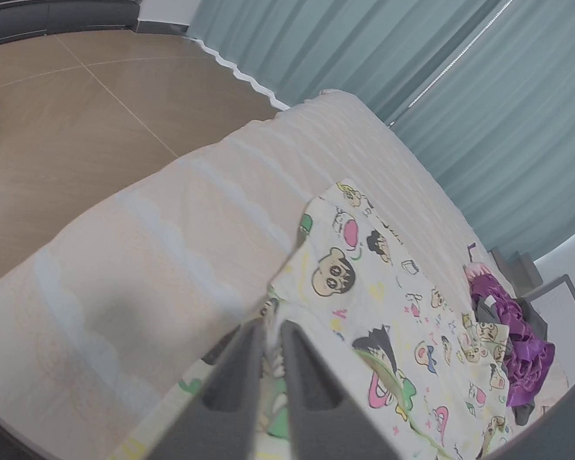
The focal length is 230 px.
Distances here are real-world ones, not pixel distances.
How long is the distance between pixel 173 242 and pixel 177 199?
39 millimetres

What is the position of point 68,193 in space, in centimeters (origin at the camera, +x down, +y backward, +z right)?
(-7.8, -42.1, -55.7)

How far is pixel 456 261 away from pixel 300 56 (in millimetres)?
1438

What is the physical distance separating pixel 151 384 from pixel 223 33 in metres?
1.921

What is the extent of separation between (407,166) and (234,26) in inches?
59.58

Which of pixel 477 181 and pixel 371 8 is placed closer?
pixel 371 8

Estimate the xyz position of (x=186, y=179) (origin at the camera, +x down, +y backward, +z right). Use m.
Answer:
(-0.042, -0.178, -0.086)

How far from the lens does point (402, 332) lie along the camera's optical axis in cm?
21.8

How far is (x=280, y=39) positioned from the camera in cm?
118.5

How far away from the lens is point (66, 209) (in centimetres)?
40.4

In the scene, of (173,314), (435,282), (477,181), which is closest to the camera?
(173,314)

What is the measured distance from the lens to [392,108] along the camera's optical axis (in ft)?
3.959

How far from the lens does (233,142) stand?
25.0cm

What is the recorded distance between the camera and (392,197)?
43.9 centimetres

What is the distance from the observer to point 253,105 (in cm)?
124.9

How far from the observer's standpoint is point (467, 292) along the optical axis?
447 mm

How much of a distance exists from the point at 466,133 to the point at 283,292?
158.7 cm

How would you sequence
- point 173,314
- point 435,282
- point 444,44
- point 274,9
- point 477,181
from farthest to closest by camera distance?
point 477,181 > point 274,9 > point 444,44 > point 435,282 > point 173,314

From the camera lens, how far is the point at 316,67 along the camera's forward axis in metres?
1.234

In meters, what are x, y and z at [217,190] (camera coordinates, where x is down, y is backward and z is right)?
(-0.034, -0.188, -0.060)

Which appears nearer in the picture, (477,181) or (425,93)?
(425,93)

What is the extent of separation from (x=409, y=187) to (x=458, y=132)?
40.45 inches

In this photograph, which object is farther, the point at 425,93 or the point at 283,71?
the point at 283,71
